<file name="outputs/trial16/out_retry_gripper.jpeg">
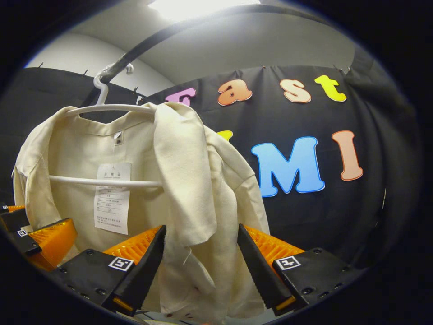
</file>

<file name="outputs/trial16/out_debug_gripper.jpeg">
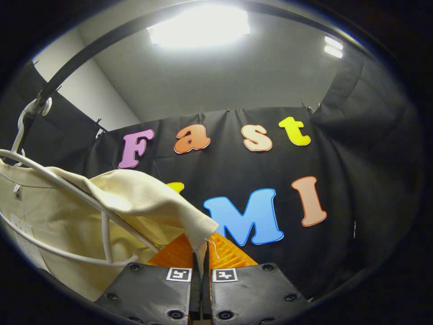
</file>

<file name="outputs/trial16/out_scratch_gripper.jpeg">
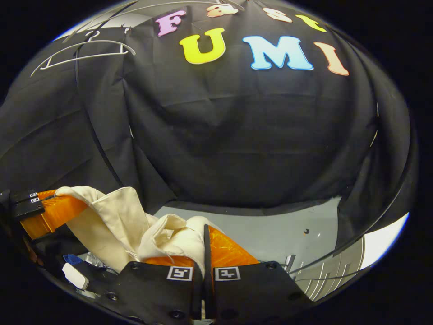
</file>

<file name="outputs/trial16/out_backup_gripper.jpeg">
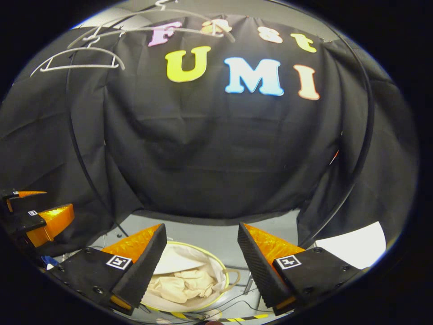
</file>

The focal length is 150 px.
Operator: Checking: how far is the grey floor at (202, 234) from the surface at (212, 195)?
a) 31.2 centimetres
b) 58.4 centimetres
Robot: a
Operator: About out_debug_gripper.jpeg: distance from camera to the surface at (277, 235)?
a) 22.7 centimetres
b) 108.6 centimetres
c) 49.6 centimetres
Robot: c
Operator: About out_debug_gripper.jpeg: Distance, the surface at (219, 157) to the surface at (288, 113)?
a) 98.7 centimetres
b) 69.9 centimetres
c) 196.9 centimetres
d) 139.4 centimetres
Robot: b
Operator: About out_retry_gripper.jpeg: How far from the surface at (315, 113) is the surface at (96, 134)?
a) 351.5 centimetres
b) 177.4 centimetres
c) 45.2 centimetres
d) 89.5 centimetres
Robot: d
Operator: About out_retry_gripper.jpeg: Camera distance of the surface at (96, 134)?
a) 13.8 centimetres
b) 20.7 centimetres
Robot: a
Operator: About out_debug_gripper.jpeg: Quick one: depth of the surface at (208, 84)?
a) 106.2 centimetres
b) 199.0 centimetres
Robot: b
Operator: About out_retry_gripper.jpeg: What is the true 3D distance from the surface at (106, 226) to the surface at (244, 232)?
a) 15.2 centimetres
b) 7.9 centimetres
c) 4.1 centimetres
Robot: a
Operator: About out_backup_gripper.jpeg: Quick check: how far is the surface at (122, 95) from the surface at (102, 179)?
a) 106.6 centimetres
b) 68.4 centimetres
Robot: b
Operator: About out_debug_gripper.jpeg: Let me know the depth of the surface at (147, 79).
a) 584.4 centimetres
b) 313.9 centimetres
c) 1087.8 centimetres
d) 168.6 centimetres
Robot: d
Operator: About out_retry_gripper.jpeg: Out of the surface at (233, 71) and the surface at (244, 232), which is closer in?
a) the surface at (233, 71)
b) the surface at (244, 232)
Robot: b
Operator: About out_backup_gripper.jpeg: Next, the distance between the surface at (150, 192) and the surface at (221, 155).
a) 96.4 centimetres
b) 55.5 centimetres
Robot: b
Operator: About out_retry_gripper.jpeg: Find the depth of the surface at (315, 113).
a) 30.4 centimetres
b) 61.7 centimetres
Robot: b
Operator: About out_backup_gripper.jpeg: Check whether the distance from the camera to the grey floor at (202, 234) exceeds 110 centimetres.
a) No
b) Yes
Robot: a
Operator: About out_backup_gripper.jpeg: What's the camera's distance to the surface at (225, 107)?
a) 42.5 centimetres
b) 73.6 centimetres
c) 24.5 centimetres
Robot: b
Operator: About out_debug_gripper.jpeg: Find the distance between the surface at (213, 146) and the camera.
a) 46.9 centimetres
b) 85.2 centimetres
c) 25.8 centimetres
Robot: b
